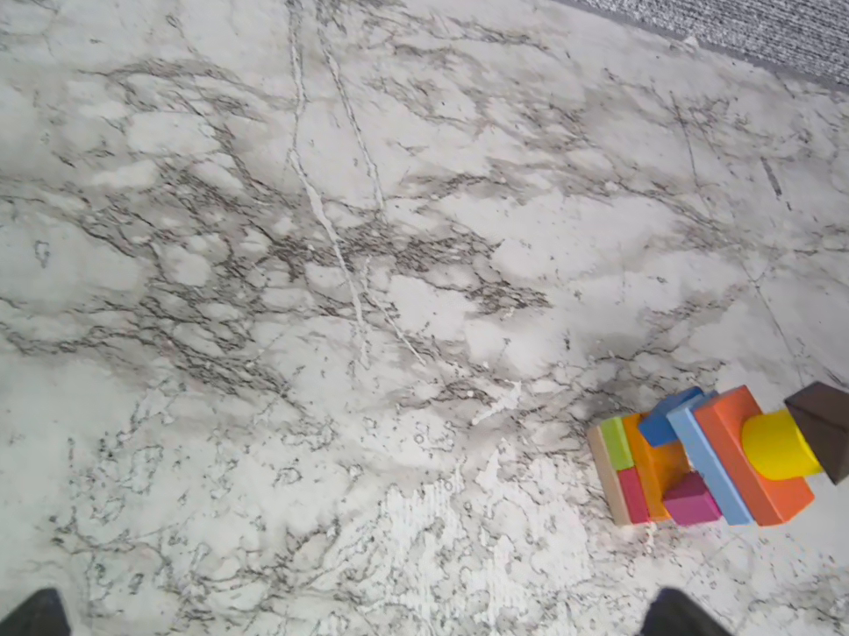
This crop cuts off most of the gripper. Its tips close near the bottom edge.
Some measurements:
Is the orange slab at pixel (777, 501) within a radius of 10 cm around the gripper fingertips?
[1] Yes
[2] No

2

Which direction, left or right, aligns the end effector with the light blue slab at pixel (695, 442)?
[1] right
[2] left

1

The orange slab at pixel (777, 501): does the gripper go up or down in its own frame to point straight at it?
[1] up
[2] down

2

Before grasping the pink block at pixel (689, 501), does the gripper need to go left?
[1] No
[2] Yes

1

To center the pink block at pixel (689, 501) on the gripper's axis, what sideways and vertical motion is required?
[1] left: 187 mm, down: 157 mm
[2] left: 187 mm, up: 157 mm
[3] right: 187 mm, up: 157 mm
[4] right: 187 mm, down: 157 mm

4

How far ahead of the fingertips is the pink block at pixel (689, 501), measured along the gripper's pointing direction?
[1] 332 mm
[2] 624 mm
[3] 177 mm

3

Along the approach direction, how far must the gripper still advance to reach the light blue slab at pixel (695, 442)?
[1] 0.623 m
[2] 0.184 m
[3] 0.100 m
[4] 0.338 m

2

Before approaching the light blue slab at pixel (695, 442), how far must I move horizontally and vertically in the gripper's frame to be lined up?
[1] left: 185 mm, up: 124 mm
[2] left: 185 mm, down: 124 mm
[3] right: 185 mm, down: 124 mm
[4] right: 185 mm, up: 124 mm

3

